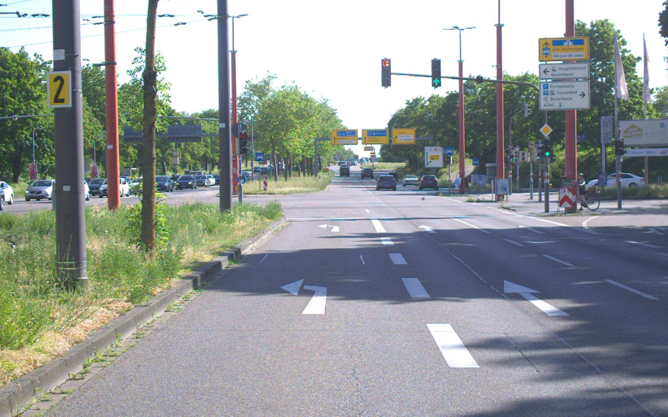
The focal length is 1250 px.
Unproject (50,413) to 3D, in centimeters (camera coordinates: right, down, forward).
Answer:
(-185, 133, 818)

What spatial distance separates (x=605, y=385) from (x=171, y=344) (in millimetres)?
4050

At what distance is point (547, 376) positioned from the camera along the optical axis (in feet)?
32.7

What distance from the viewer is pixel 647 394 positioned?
9.12 meters

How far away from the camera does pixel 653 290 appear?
17544 millimetres

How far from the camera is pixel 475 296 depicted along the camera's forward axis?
655 inches

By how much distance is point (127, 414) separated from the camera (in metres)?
8.01

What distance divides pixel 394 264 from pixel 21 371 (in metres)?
14.1

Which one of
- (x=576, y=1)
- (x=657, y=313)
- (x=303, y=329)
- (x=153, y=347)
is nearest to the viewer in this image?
(x=153, y=347)

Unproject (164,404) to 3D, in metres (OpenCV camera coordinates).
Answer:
(-1.14, 1.31, 8.45)

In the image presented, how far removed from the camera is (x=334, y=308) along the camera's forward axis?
48.5 feet

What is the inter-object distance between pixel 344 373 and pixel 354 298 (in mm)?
6371

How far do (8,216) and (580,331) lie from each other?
26.1 meters

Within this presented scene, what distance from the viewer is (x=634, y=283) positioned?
1882cm

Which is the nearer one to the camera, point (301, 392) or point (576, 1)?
point (301, 392)

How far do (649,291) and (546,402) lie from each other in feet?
30.0

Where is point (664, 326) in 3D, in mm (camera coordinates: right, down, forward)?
(3526, 1255, 13380)

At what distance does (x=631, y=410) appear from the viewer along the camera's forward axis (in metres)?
8.46

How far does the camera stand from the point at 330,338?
12.1 meters

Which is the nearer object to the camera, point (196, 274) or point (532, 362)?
point (532, 362)

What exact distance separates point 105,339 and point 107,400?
7.34 ft

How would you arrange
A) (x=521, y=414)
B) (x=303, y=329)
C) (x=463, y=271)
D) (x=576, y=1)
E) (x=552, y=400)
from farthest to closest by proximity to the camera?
(x=576, y=1), (x=463, y=271), (x=303, y=329), (x=552, y=400), (x=521, y=414)

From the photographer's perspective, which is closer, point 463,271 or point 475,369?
point 475,369
